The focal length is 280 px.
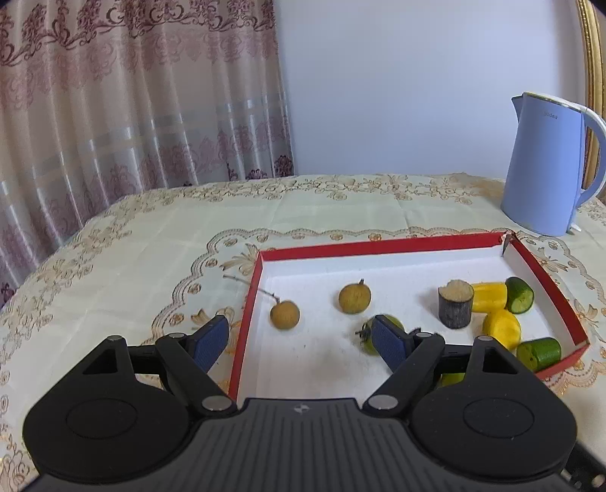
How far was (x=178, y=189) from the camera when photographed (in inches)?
25.34

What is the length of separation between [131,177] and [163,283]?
0.621 metres

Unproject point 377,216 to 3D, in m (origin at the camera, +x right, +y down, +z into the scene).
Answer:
(0.122, -0.056, 0.435)

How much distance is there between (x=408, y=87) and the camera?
3.096ft

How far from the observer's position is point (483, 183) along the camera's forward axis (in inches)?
20.71

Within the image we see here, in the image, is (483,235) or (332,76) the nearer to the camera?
(483,235)

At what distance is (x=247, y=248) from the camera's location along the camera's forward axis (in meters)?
0.392

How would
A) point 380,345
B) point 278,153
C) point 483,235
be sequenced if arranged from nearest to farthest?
1. point 380,345
2. point 483,235
3. point 278,153

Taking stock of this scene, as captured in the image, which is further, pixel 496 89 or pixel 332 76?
pixel 332 76

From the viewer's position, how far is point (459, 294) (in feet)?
0.746

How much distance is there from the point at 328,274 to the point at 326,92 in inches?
41.87

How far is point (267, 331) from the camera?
0.259 m

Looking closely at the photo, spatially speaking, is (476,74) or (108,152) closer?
(108,152)

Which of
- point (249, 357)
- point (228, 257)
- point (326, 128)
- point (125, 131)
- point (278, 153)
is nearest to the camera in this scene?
point (249, 357)

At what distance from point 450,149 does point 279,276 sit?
1058 millimetres

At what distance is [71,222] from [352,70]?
116.7cm

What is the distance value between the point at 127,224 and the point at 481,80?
127.7cm

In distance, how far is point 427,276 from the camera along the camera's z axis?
30.0 cm

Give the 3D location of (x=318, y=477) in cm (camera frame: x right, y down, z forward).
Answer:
(0.3, 4.0, 3.9)

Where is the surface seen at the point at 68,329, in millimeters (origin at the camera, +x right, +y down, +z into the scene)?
(-303, 102, 267)

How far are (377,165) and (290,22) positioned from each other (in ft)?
2.550

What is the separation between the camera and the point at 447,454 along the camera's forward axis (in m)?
0.039

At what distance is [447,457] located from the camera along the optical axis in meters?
0.038
